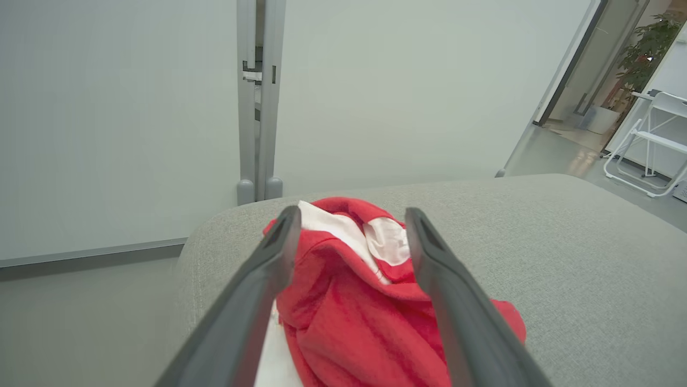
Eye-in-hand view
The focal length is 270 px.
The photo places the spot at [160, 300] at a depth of 53.7 cm.
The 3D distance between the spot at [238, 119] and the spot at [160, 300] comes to 40.8 cm.
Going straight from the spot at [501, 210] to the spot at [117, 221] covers 76.1 cm.
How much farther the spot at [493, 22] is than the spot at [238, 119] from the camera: 10.1 cm.
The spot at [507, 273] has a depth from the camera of 30.5 cm.
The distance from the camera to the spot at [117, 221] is 55.5 cm.
